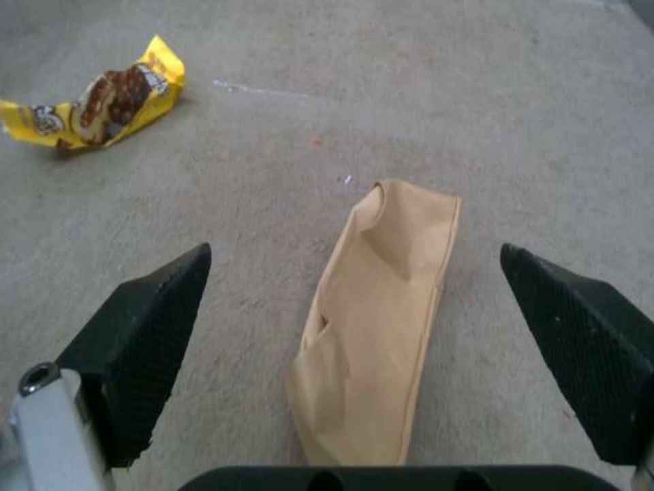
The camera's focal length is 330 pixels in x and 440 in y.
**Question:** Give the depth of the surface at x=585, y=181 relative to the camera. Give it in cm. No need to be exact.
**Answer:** Approximately 36 centimeters

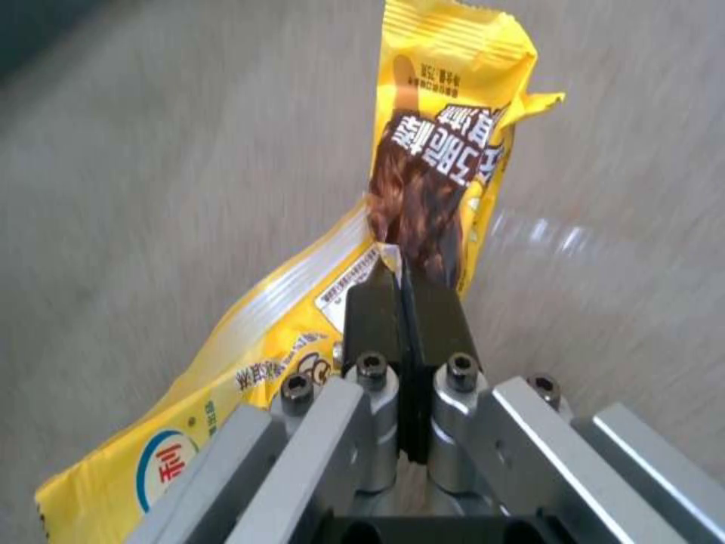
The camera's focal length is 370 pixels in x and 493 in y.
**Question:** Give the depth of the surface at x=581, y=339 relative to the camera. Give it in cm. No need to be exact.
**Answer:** Approximately 18 centimeters

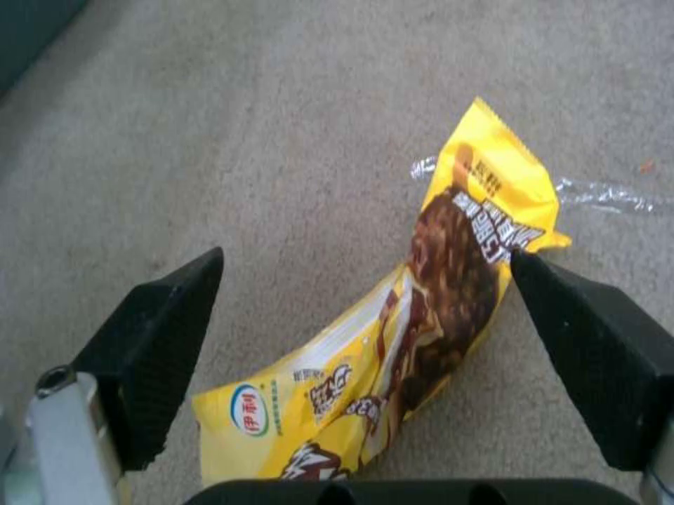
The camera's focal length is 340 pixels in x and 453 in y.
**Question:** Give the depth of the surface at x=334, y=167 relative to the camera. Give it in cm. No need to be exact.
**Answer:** Approximately 23 centimeters

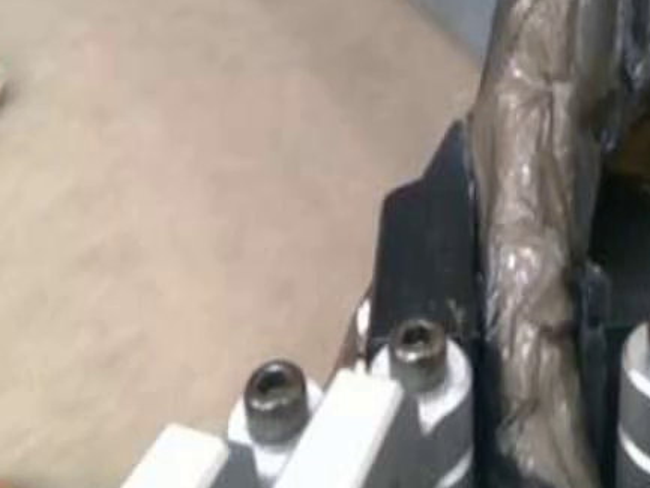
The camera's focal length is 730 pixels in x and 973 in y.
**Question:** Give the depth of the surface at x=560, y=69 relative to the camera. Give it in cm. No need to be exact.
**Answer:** Approximately 11 centimeters

